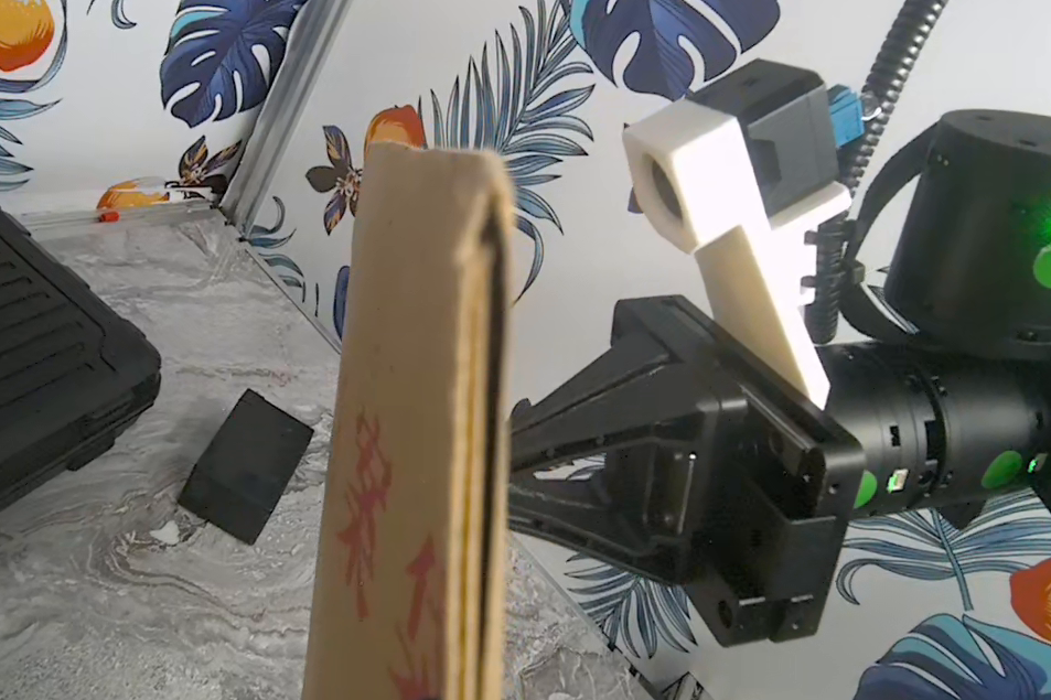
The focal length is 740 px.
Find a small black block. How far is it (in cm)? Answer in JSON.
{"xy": [258, 447], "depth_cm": 62.0}
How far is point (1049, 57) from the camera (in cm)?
52.6
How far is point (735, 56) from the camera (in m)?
0.636
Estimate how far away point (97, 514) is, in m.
0.538
